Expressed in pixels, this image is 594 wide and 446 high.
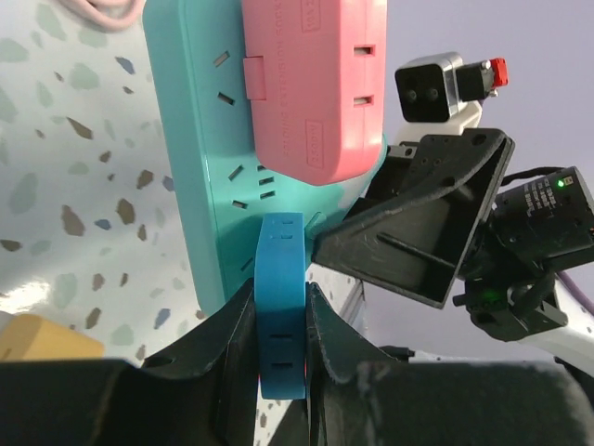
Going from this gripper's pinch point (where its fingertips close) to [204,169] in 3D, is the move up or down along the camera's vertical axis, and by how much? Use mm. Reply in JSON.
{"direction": "up", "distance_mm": 44}

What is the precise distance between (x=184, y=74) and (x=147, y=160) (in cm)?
18.3

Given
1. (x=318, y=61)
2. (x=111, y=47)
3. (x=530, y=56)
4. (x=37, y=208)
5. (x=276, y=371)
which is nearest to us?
(x=318, y=61)

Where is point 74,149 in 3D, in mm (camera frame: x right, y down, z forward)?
(-141, -47, 221)

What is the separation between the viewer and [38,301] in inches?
7.86

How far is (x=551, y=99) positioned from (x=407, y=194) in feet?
2.057

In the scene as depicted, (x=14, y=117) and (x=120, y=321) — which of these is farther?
(x=120, y=321)

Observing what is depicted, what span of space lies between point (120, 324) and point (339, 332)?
21.3cm

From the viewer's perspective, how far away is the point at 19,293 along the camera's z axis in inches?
7.53

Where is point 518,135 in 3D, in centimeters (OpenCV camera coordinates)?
(40.1, -16.9, 66.7)

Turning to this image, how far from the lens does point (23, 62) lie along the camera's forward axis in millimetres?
195

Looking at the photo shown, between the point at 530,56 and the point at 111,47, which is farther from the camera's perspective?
the point at 530,56

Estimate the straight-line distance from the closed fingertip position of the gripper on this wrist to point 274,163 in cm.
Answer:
5.3

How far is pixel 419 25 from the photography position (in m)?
0.669

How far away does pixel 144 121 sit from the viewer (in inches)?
10.76

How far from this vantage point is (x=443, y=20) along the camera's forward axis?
0.654 metres

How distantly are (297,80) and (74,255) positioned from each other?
0.191m

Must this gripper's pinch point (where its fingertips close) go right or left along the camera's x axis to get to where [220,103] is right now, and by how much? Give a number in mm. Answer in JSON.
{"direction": "left", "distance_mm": 19}

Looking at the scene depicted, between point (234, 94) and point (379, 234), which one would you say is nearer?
point (234, 94)

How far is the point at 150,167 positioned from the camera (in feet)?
0.912

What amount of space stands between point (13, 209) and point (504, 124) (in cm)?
73.8

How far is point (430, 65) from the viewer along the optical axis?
235mm

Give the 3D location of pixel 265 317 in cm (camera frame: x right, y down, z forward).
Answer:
(-1.2, 2.9, 11.5)

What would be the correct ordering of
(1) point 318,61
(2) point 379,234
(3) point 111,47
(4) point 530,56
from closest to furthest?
(1) point 318,61 → (2) point 379,234 → (3) point 111,47 → (4) point 530,56

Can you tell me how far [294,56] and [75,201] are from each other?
0.611 ft

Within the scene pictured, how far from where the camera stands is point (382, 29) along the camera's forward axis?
95 mm

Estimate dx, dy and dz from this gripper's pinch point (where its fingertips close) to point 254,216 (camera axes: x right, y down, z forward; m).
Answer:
(-0.011, -0.028, -0.002)
